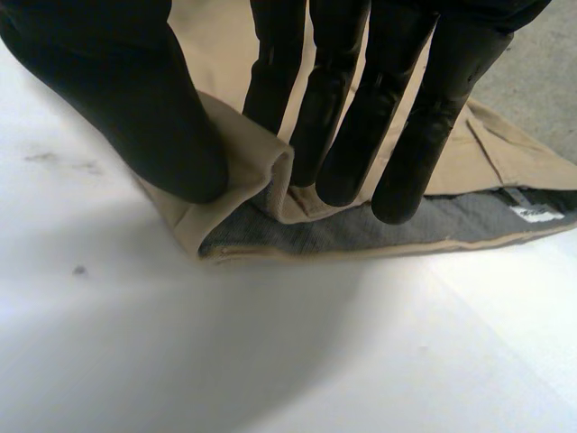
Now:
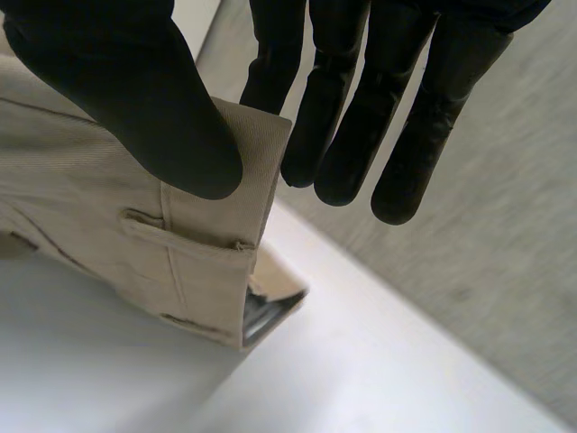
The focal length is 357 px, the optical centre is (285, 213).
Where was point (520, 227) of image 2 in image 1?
out of view
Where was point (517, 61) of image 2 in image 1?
out of view
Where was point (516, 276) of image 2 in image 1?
out of view
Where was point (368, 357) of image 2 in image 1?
out of view
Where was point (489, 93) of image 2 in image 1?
out of view
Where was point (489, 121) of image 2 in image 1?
out of view
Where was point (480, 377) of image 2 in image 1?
out of view
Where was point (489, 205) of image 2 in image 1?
out of view
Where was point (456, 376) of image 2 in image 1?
out of view
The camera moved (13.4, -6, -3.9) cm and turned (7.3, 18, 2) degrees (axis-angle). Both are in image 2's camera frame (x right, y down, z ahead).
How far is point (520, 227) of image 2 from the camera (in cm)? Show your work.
Match in image 1: out of view, so can't triangulate
Depth: about 54.9 cm
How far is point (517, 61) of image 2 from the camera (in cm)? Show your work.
Match in image 1: out of view, so can't triangulate
Depth: about 53.9 cm
